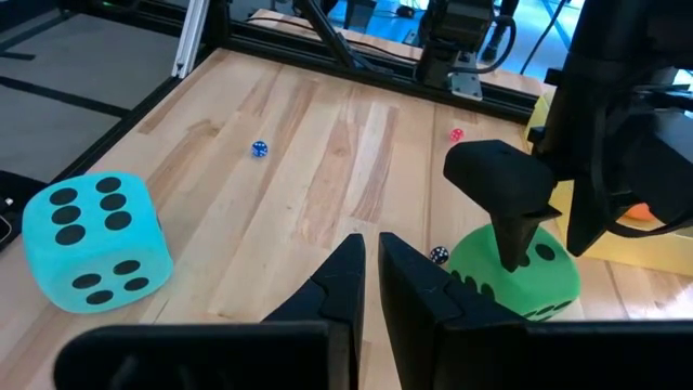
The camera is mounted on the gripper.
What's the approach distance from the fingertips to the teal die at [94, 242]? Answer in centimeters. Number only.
11.4
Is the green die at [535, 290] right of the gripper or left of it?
right
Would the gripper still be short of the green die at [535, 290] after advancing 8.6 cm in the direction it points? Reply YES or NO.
YES
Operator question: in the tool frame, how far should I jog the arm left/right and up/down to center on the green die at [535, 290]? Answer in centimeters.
right: 13.5; down: 10.8
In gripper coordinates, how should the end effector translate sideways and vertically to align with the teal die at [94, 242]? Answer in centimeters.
left: 18.0; down: 5.9
